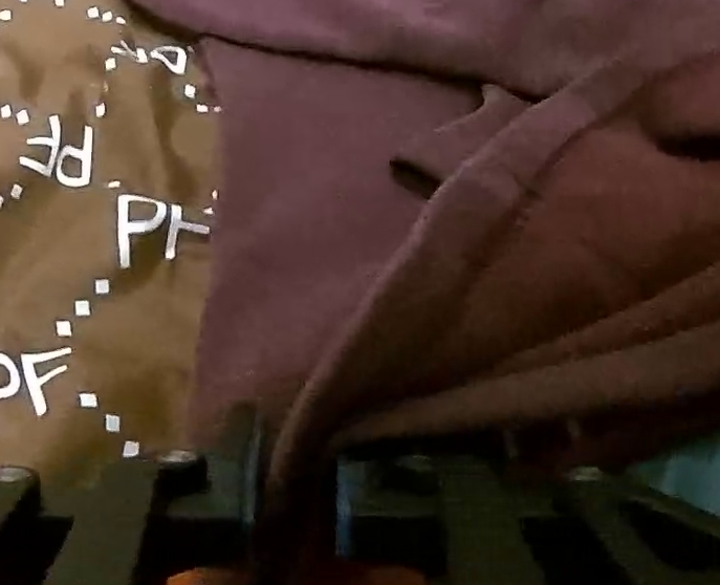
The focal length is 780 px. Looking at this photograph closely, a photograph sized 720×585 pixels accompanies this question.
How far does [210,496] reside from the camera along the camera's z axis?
0.323 feet

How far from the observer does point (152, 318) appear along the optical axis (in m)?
0.230

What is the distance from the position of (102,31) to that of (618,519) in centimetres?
30.5

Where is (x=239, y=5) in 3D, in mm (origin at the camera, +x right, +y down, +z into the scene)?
(-49, -119, 304)

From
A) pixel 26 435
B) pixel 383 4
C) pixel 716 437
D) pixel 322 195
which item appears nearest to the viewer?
pixel 716 437

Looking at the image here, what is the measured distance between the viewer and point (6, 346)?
0.724ft

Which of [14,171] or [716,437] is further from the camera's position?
[14,171]

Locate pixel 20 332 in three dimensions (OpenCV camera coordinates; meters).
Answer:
(-0.105, 0.014, 0.224)

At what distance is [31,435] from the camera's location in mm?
200

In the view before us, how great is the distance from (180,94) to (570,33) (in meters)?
0.154

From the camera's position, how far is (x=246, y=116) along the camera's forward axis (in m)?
0.278

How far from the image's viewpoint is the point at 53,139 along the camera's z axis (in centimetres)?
27.0

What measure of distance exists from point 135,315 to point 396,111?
0.116 metres

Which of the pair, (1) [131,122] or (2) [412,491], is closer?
(2) [412,491]

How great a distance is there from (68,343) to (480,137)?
0.147m

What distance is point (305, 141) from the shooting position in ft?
0.879

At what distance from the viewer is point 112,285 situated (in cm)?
23.6

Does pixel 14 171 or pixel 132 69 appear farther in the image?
pixel 132 69

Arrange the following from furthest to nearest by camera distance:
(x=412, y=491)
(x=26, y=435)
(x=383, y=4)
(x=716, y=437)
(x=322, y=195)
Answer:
1. (x=383, y=4)
2. (x=322, y=195)
3. (x=26, y=435)
4. (x=716, y=437)
5. (x=412, y=491)

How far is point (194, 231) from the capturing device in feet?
0.811

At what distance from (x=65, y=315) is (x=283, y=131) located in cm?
10.1

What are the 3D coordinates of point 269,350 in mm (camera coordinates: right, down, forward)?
(-24, 16, 207)
